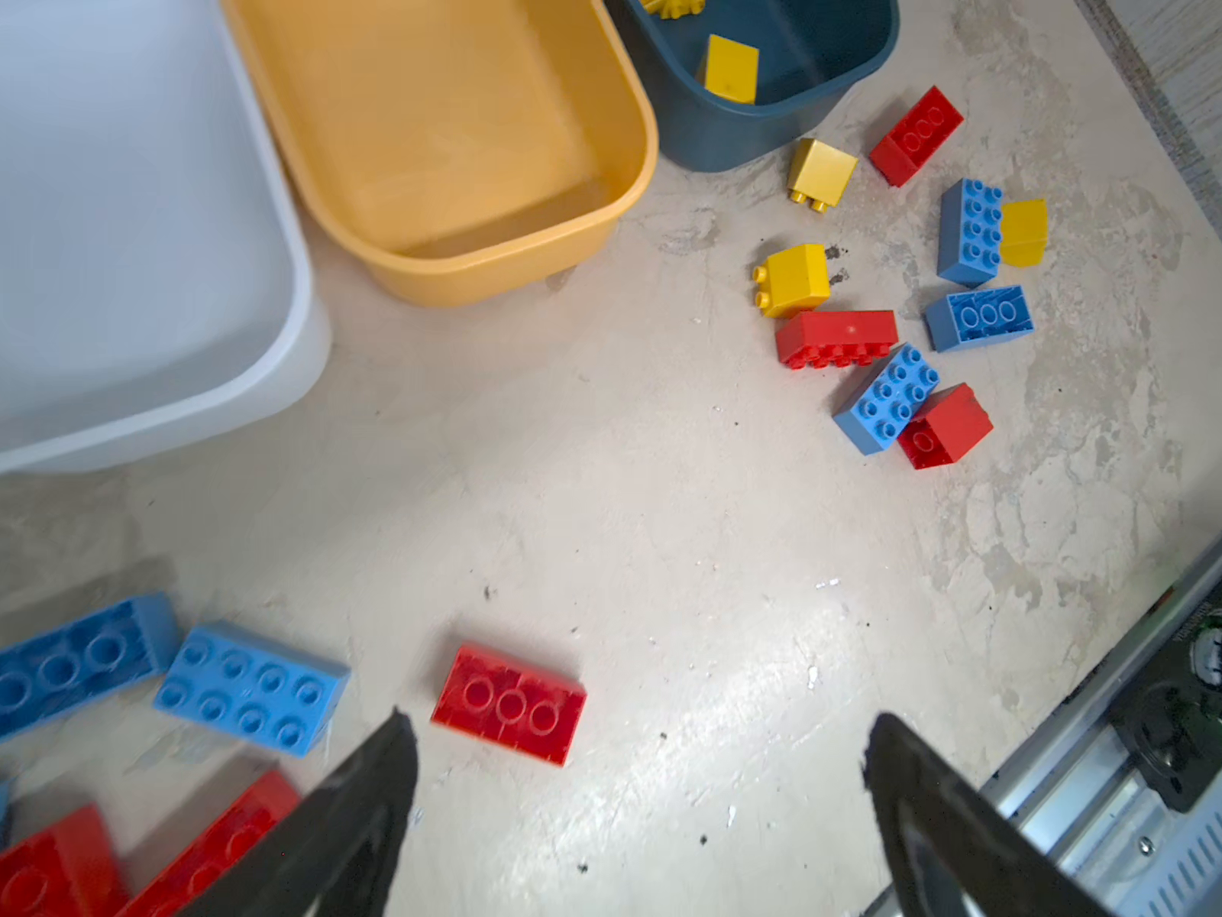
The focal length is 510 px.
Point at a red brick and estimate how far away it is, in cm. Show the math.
Position in the image: (508, 704)
Endpoints: (446, 680), (576, 726)
Size in the image = √((576 - 446)² + (726 - 680)²) = 138 px
Actual size ≈ 6.4 cm
Depth = focal length · actual size / size in the image = 510 · 6.4 / 138 = 23.7 cm
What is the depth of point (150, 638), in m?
0.211
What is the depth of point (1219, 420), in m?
0.400
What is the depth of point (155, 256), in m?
0.253
